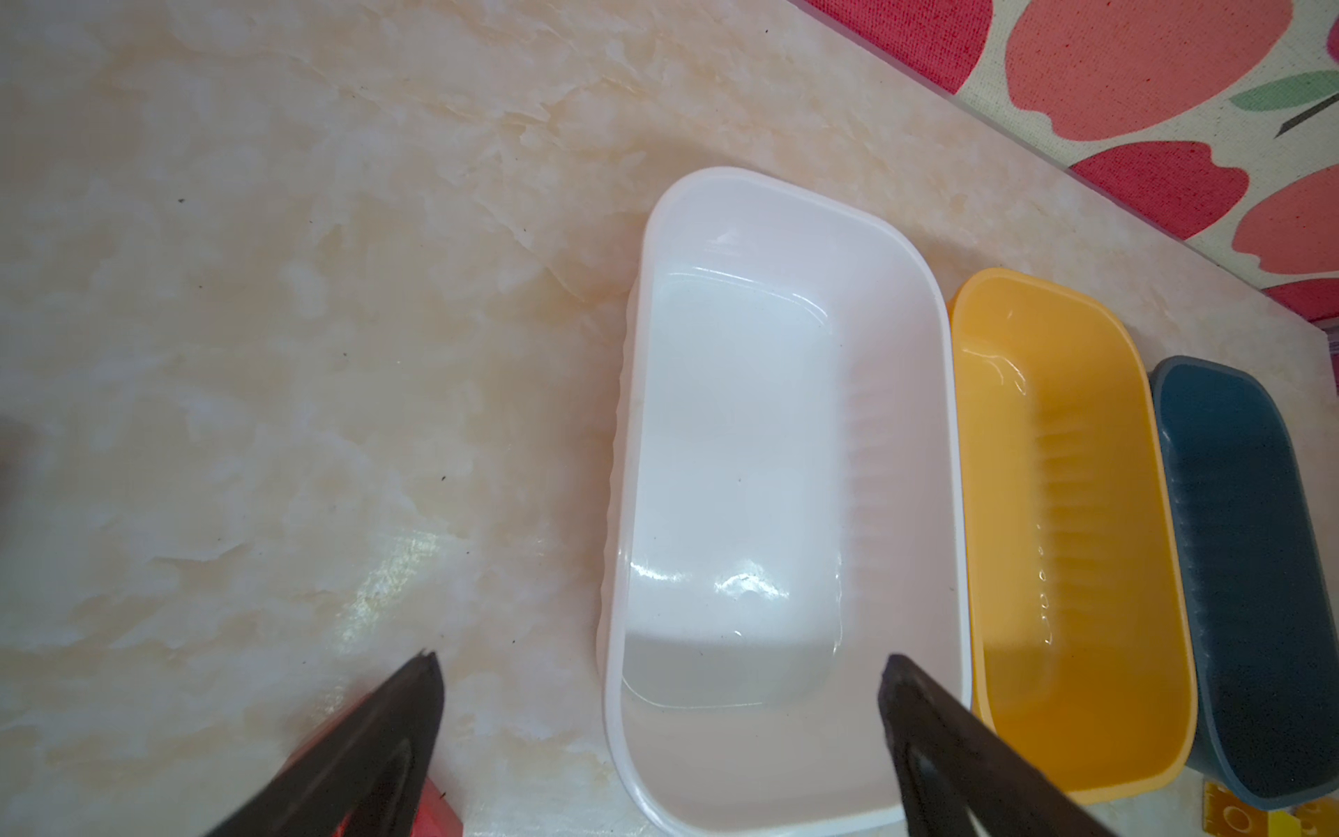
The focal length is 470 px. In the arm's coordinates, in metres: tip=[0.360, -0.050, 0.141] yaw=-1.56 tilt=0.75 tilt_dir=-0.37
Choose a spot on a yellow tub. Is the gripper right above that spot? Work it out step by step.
Yellow tub: at (1081, 637)
Spot straight below the gripper: (563, 593)
Error right in the image ~ 0.325 m
Error up in the image ~ -0.040 m
Image right, in the arm's axes = (cos(yaw), sin(yaw)) = (cos(-1.56), sin(-1.56)) = (0.011, -1.000)
Image up, in the arm's axes = (-sin(yaw), cos(yaw)) = (1.000, 0.011)
Move = error right * image right + error up * image up = 0.325 * (0.011, -1.000) + (-0.040) * (1.000, 0.011) = (-0.036, -0.325) m
Target = tip + move = (0.360, -0.050) + (-0.036, -0.325) = (0.324, -0.375) m
Length of the move = sqrt((-0.036)**2 + (-0.325)**2) = 0.327 m
Lined up (within 0.02 m)? 0.327 >= 0.02, so no
